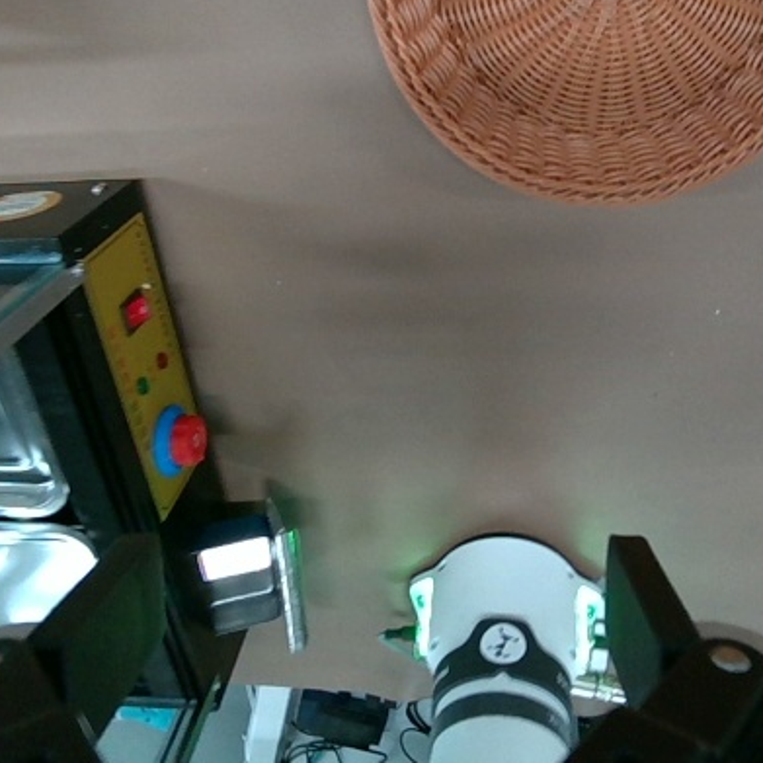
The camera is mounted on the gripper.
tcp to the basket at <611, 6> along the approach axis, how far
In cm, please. approximately 36 cm
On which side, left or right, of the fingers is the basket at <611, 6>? right
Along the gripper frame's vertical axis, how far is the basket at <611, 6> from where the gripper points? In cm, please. up by 19 cm
